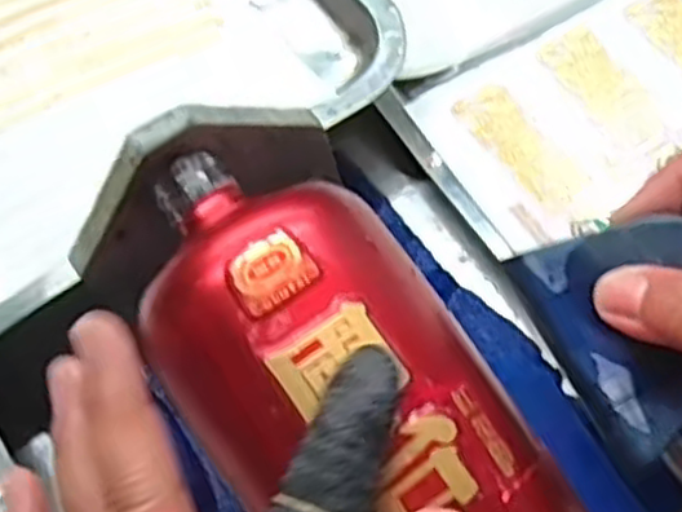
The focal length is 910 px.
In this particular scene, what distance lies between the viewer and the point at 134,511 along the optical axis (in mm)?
220

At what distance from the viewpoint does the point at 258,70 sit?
37.4 centimetres

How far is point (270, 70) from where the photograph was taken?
1.226 ft

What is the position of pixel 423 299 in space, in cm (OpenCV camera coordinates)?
(2.4, 1.3, 26.9)

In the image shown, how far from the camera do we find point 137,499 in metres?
0.221

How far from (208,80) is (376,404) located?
0.197 metres

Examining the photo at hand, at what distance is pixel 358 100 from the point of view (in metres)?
0.354

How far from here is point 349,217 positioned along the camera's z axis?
10.77 inches

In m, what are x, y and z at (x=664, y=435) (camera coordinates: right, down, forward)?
(0.099, 0.055, 0.272)

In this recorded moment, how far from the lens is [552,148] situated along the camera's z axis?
0.397m

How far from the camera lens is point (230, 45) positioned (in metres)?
0.384

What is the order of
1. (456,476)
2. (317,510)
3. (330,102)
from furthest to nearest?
(330,102), (456,476), (317,510)

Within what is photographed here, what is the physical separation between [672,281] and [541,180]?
5.30 inches

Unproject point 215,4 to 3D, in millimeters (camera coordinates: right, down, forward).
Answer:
(-54, -109, 396)

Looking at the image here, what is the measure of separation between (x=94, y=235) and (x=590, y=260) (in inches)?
6.27

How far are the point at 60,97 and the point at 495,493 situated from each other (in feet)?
0.829

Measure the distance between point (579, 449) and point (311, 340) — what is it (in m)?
0.114

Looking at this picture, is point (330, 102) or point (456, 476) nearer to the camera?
point (456, 476)

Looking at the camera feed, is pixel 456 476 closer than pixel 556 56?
Yes

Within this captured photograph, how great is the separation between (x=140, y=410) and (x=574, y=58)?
0.276 meters

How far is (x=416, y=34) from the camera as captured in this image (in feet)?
1.418

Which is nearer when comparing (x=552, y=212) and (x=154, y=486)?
(x=154, y=486)

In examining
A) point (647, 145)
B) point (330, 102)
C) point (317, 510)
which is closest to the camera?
point (317, 510)
